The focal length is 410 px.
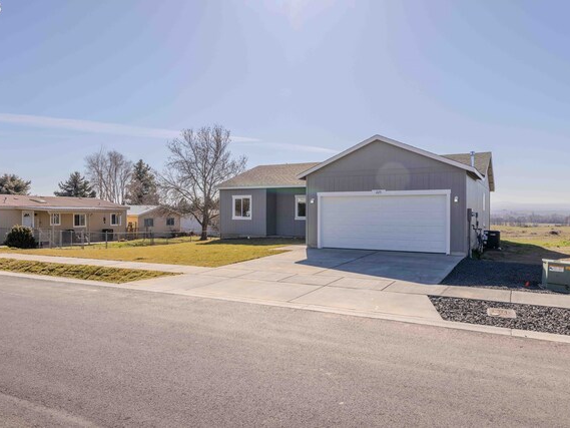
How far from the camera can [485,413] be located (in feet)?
12.3

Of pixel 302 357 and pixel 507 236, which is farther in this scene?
pixel 507 236

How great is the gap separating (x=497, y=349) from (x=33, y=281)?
1133 centimetres

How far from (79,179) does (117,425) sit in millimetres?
62038

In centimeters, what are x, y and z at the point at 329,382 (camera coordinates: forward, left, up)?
(440, -47, -179)

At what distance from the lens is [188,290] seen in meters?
9.53

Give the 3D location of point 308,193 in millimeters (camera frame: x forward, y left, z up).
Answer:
(18263, -1010, 881)

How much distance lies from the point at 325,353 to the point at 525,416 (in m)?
2.28

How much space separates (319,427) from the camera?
3.48m

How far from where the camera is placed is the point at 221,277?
437 inches

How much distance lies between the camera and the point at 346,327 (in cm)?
653

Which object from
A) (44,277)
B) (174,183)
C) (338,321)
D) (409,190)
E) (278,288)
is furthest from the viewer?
(174,183)

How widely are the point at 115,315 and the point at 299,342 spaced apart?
11.5ft

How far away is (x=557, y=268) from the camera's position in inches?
365

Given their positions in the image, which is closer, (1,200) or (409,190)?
(409,190)

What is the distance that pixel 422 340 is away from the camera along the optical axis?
589 centimetres

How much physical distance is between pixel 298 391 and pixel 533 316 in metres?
5.02

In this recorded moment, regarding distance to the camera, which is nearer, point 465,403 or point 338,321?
point 465,403

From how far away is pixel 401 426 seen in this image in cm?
350

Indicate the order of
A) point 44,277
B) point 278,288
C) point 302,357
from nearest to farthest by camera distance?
point 302,357 → point 278,288 → point 44,277

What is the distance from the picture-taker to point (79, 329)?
6330mm

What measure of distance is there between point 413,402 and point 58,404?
3.35 metres

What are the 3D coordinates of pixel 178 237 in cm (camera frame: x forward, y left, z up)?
(4002, 1033, -224)
